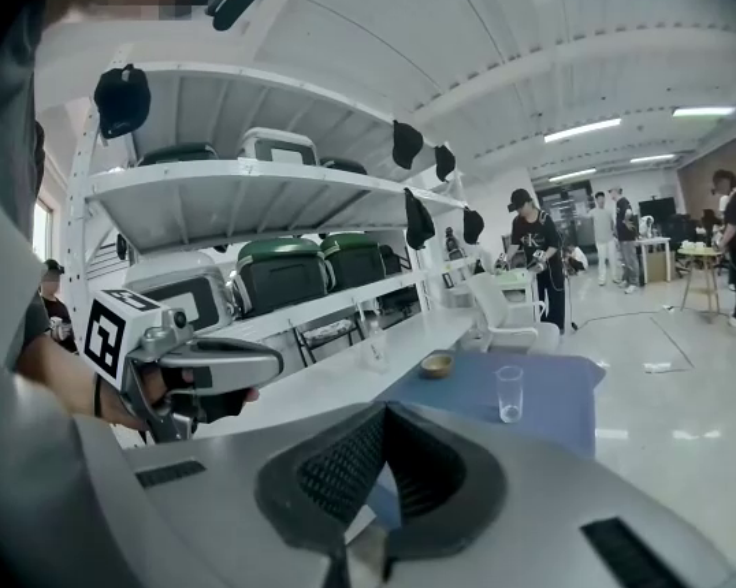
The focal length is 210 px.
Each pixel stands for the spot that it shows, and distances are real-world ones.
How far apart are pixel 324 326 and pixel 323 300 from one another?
82.2cm

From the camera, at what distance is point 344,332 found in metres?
1.566

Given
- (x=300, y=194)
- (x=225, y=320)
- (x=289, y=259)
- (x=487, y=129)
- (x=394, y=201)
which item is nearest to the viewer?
(x=225, y=320)

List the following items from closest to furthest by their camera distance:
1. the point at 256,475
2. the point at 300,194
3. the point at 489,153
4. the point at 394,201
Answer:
the point at 256,475 → the point at 300,194 → the point at 394,201 → the point at 489,153

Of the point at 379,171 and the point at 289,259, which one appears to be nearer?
the point at 289,259

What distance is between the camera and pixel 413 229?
0.886m

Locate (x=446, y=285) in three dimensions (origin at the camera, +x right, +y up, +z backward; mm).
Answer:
(778, 93, -1945)

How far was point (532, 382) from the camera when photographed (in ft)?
1.528

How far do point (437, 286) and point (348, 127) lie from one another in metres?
1.467

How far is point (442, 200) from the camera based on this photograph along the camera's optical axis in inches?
46.67

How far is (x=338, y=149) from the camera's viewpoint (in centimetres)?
114.9

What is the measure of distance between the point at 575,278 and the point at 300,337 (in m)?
5.252

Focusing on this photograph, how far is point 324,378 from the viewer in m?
0.944

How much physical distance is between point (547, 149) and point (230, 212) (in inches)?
194.11

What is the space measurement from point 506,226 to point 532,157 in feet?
5.265

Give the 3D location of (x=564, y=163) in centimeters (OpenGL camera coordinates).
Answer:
(430.7, 307.6, -297.6)

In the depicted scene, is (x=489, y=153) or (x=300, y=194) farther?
(x=489, y=153)

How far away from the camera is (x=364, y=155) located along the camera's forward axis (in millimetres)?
1261

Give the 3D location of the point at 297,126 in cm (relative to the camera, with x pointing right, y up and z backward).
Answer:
(-36.9, 82.9, -85.6)

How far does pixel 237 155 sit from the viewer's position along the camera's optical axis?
616 millimetres

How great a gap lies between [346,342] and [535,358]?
159.0cm

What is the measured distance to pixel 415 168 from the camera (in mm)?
1539

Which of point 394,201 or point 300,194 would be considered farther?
point 394,201
